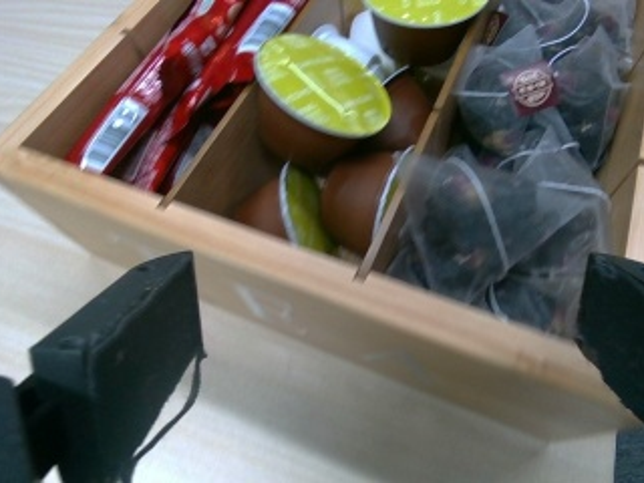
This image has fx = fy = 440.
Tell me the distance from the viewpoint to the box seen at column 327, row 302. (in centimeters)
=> 12.8
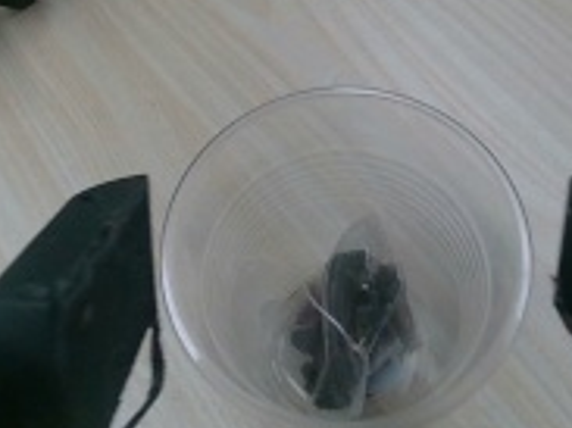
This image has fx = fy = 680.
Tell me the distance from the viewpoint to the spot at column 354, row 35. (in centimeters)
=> 26.2
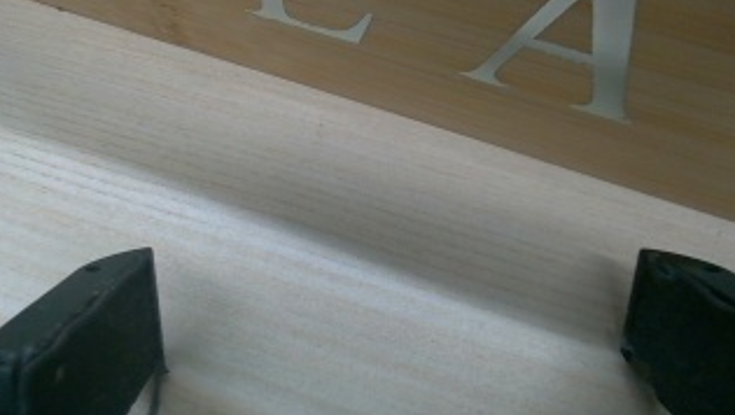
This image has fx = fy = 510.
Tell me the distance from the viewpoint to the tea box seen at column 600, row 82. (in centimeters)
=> 9.5
